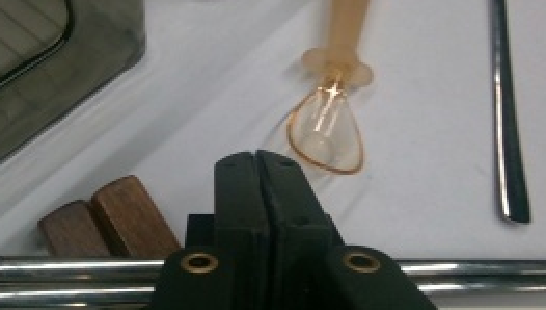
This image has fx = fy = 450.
How far does the surface at x=534, y=296 lie from the point of view of this shot? In metres, please.
Approximately 0.130 m.

How much extra distance from the camera does the surface at x=507, y=229 have compared with the surface at x=96, y=11? In metres, please.
Roughly 0.029 m.

How far does the surface at x=528, y=121 lie from the point of view of this shot? In metres, please.
Estimated at 0.190 m.

How much is the distance from the surface at x=528, y=121 to the surface at x=100, y=94? In metres, please.
The distance is about 0.165 m.

How far back from the lens is the surface at x=171, y=55? In metres, please.
The camera is 0.177 m from the surface at x=171, y=55.

